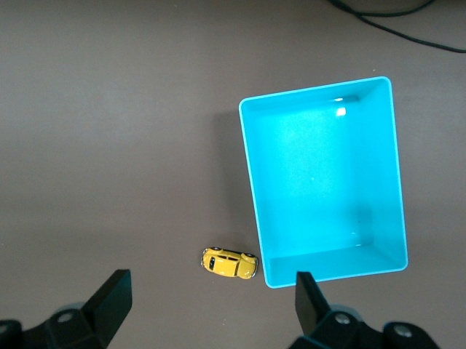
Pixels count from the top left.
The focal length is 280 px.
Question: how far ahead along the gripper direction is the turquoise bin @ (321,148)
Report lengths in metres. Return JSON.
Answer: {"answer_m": 0.391}

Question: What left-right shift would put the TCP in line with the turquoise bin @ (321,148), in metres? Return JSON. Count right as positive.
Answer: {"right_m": 0.183}

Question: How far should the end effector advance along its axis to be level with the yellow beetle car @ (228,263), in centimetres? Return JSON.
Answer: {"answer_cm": 36.6}

